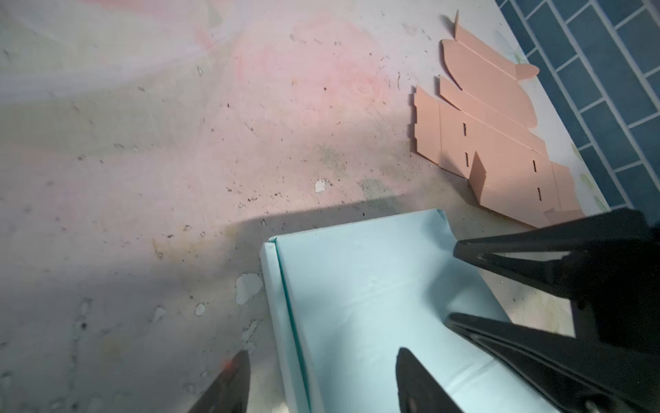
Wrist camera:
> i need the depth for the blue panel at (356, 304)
0.133 meters
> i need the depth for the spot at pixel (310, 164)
0.214 meters
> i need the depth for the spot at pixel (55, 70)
0.162 meters
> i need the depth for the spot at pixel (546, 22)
0.481 meters
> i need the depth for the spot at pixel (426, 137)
0.281 meters
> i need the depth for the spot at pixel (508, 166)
0.332 meters
